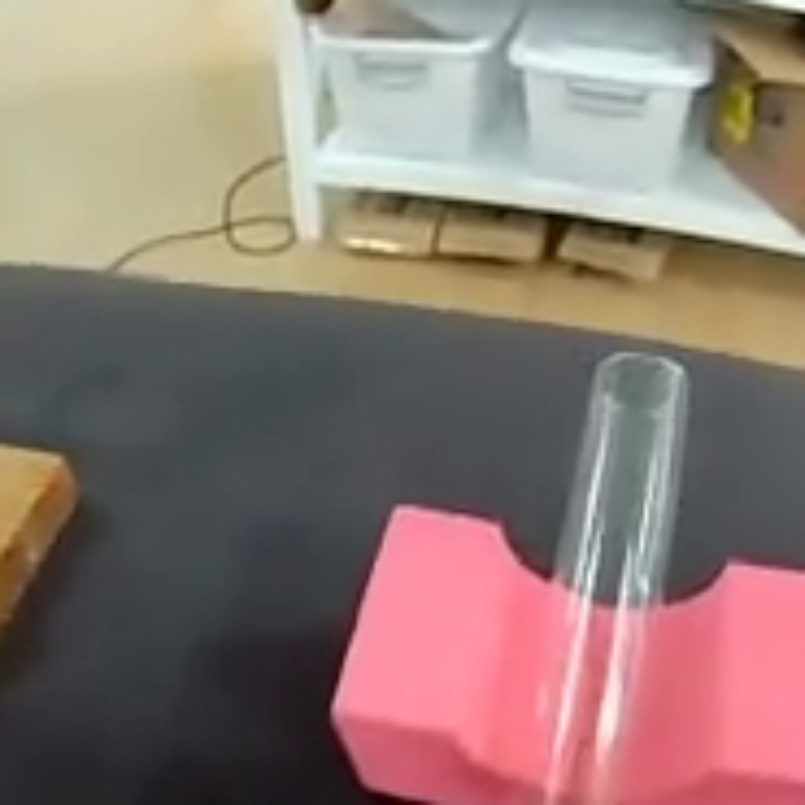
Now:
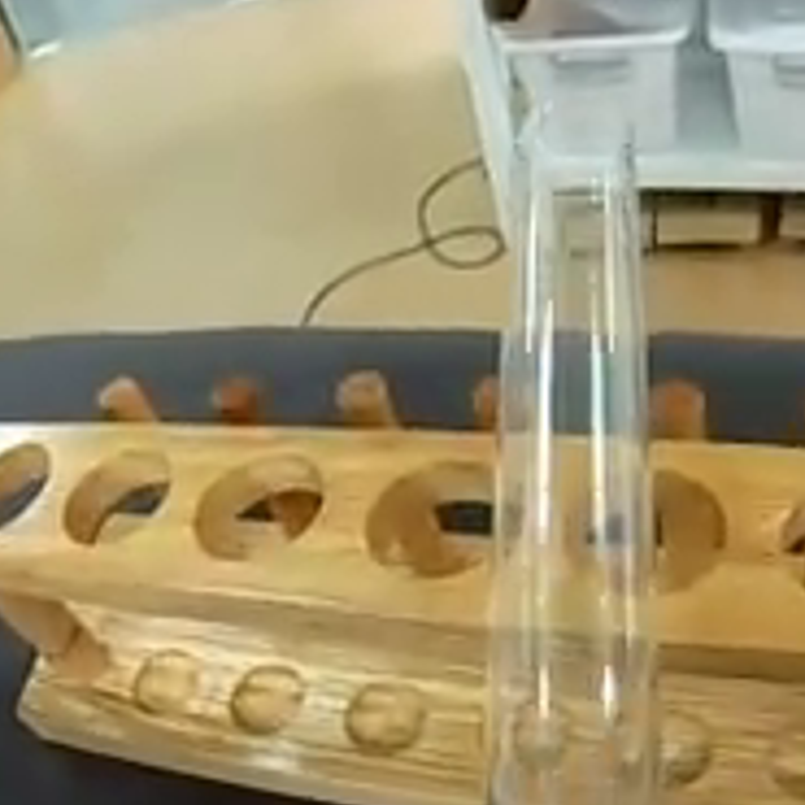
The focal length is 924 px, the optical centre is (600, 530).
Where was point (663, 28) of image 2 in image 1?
[468, 39]
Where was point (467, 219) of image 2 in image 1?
[264, 209]
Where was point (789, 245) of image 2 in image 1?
[566, 268]
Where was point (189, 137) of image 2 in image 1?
[51, 94]
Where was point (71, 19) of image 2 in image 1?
out of view
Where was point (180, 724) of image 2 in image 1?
out of view
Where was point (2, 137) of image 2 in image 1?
out of view
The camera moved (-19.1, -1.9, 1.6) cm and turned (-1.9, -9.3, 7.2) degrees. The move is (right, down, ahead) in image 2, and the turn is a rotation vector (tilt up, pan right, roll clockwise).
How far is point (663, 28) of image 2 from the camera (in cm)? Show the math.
In image 1: (468, 39)
Lens distortion: too large to triangulate
Depth ≈ 127.8 cm
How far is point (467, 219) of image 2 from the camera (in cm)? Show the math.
In image 1: (264, 209)
Lens distortion: too large to triangulate
Depth ≈ 170.1 cm
